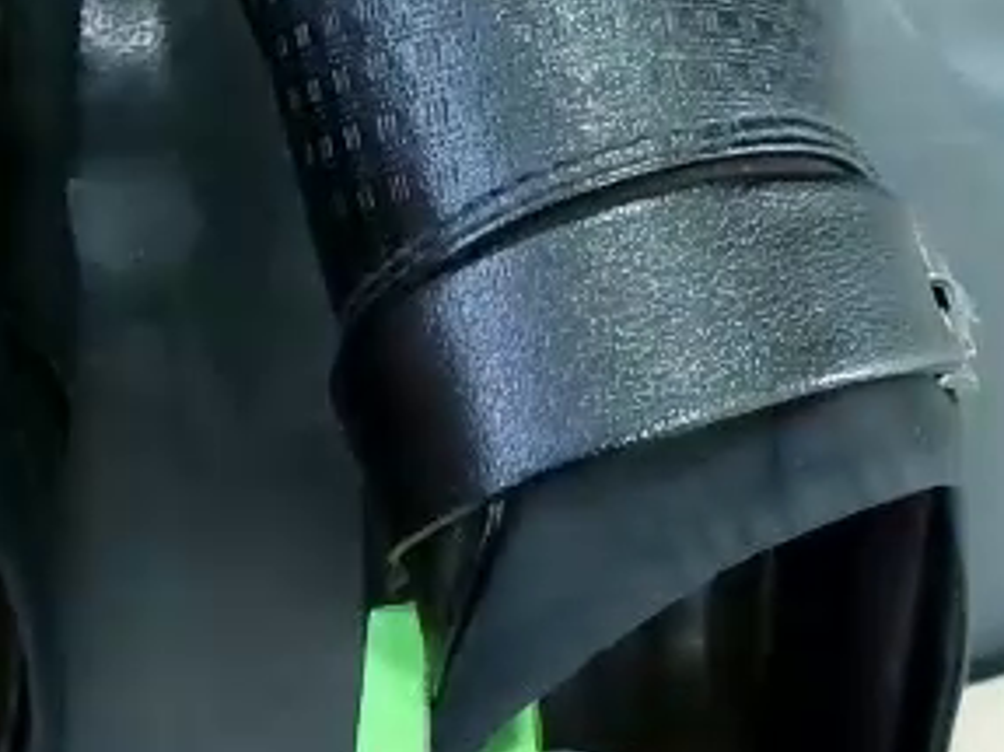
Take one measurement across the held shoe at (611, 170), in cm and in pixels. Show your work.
Real span ≈ 5.6 cm
Edge pixels: (317, 244), (844, 113)
Apparent span = sqrt((844 - 317)^2 + (244 - 113)^2) = 543 px
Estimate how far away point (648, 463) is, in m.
0.112
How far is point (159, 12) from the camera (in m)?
0.222
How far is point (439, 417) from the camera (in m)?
0.118
